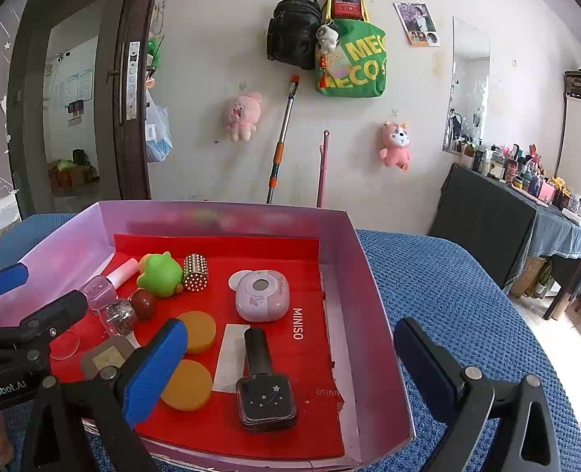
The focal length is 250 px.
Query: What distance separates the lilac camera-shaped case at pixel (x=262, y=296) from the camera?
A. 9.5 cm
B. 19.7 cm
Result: B
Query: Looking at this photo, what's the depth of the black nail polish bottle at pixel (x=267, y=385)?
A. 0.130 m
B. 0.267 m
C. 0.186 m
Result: A
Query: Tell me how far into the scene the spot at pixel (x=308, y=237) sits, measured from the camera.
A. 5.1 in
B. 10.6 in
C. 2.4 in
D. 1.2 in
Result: B
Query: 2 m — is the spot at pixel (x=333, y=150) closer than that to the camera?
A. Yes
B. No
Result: A
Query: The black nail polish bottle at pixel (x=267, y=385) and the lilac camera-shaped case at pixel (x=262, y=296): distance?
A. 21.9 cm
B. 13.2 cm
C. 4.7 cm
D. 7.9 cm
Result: D
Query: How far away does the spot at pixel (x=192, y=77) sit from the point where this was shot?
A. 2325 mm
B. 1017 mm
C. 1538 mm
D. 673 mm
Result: B
